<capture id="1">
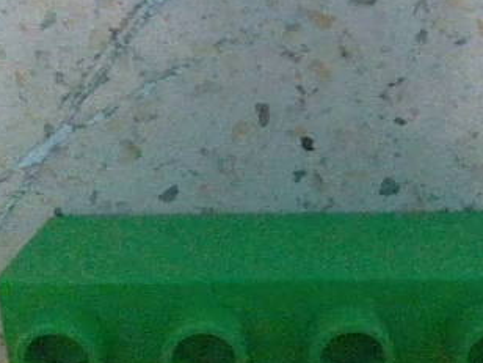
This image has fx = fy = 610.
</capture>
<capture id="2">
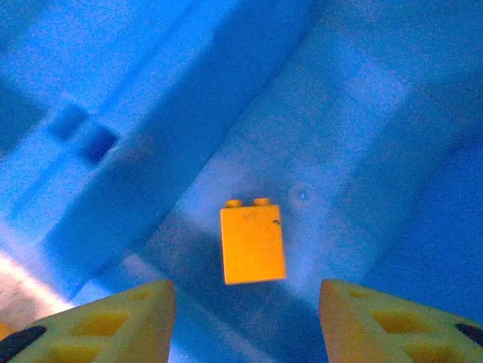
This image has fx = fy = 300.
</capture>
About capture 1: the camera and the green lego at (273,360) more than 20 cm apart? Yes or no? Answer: no
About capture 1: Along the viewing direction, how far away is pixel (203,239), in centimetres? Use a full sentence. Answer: Relative to the camera, pixel (203,239) sits at a depth of 7.9 cm.
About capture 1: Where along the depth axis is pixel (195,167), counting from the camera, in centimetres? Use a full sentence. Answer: The depth of pixel (195,167) is 8.4 cm.
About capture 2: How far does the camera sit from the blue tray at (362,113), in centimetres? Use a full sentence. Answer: The blue tray at (362,113) is at a depth of 20.0 cm.
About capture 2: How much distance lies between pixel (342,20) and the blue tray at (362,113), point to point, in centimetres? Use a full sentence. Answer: The blue tray at (362,113) lies at a distance from pixel (342,20) of about 6.4 cm.
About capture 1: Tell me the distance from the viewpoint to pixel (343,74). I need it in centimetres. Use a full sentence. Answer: Pixel (343,74) has a depth from the camera of 7.9 cm.
